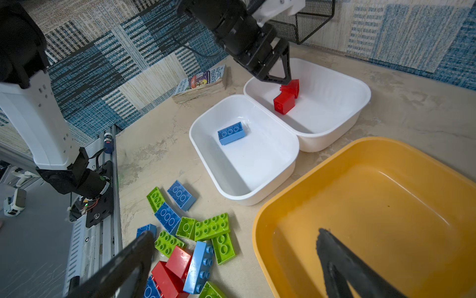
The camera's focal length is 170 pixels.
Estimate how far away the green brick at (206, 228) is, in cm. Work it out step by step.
True size ≈ 6.4 cm
Opposite edges: (194, 233), (228, 222)
Size in pixels = √((228 − 194)² + (233 − 222)²) = 36 px
Depth = focal length × true size / size in pixels = 170 × 6.4 / 36 = 30.2 cm
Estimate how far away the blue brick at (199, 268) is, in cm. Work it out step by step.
True size ≈ 3.2 cm
Opposite edges: (189, 265), (209, 271)
Size in pixels = √((209 − 189)² + (271 − 265)²) = 21 px
Depth = focal length × true size / size in pixels = 170 × 3.2 / 21 = 25.9 cm
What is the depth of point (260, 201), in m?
0.315
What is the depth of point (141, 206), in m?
0.406
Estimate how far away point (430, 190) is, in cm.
22.0
